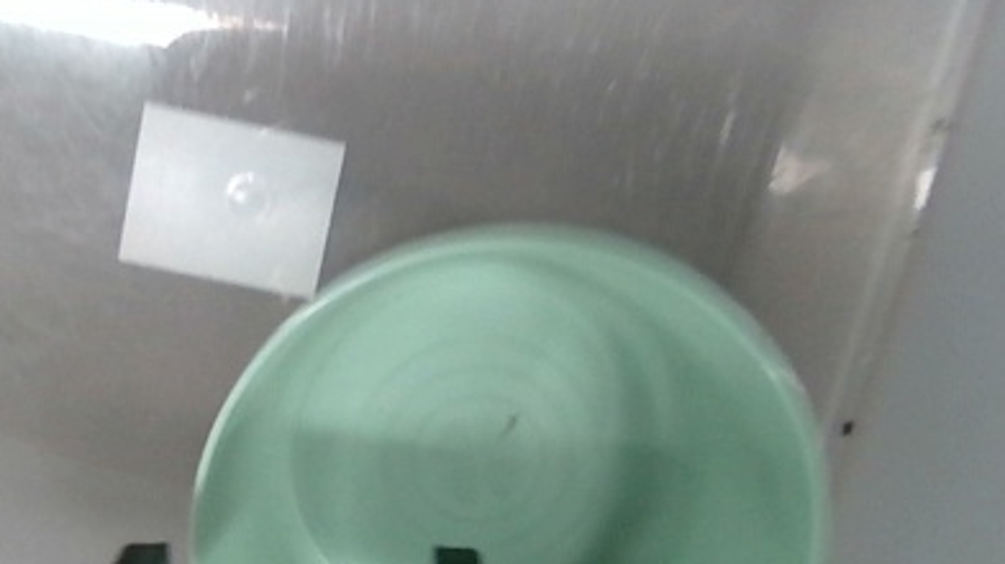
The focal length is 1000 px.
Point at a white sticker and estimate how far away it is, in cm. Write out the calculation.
Position in the image: (229, 206)
Opposite edges: (130, 180), (328, 223)
Span in pixels = √((328 - 130)² + (223 - 180)²) = 203 px
Physical span ≈ 4.6 cm
Depth = focal length × physical span / span in pixels = 1000 × 4.6 / 203 = 22.7 cm
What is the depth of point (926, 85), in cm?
22.1
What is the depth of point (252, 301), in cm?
22.9
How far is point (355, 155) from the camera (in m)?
0.223
